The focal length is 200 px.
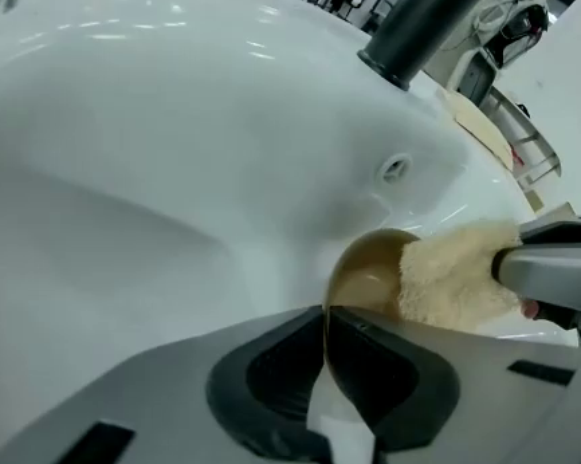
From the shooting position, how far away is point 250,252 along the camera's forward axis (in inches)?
5.01

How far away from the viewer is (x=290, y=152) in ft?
0.315

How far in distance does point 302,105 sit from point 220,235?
82 millimetres

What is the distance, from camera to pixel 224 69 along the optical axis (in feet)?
0.214

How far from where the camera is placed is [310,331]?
3.77 inches

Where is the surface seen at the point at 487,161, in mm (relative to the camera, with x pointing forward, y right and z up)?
(152, 217, 75)

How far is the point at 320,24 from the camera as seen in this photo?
87 mm

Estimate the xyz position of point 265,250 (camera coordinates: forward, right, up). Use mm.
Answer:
(130, -16, -11)

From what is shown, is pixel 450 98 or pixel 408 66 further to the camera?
pixel 450 98

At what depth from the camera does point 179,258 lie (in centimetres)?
10.6

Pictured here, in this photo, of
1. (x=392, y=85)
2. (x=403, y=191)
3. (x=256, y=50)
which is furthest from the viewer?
(x=403, y=191)

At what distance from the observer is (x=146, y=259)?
95mm

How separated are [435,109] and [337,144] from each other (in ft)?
0.382

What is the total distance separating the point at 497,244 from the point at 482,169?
124 millimetres

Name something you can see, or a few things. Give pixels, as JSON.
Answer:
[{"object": "pale yellow sponge", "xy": [452, 272]}]

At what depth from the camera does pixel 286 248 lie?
0.141 metres

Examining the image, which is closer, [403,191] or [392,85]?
[392,85]

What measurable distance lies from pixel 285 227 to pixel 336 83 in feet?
0.294
